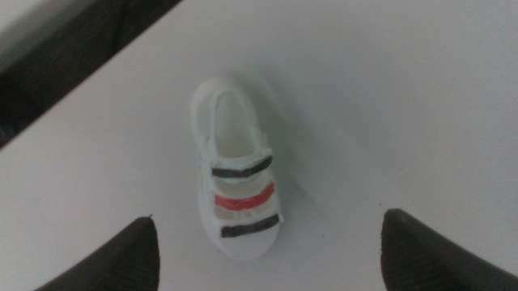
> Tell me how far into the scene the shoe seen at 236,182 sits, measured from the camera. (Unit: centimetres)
25.5 centimetres
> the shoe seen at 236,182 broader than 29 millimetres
yep
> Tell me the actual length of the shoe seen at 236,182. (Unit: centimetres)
13.8 centimetres
